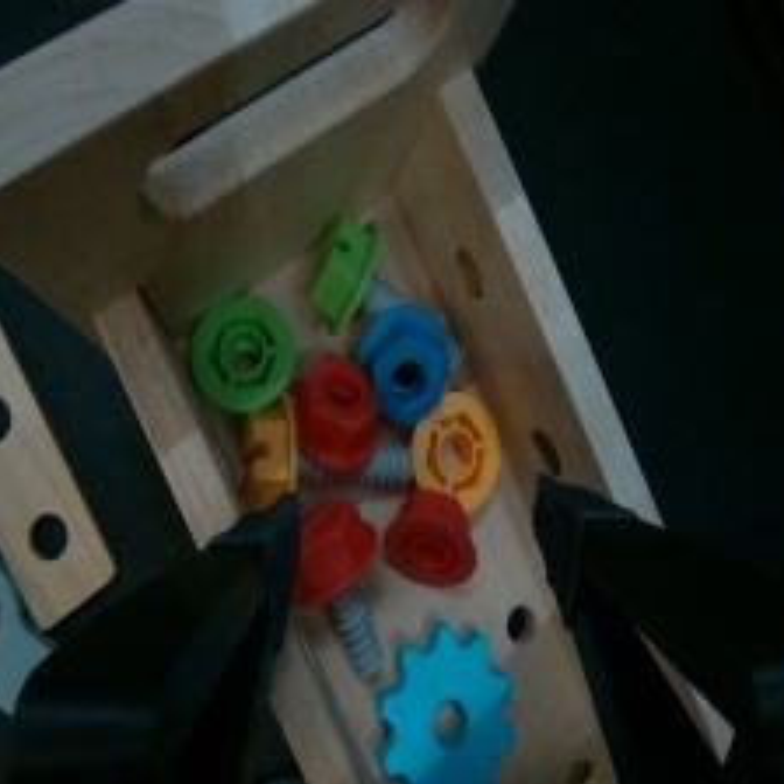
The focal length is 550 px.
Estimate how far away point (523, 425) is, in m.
0.18
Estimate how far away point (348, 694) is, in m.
0.19
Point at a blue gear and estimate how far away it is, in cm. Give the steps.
Location: (446, 771)
Edge pixels: (386, 724), (505, 724)
Apparent size = 505 - 386 = 119 px
Actual size ≈ 4.3 cm
Distance from the camera = focal length × actual size / apparent size = 550 × 4.3 / 119 = 19.9 cm
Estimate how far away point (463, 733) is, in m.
0.19
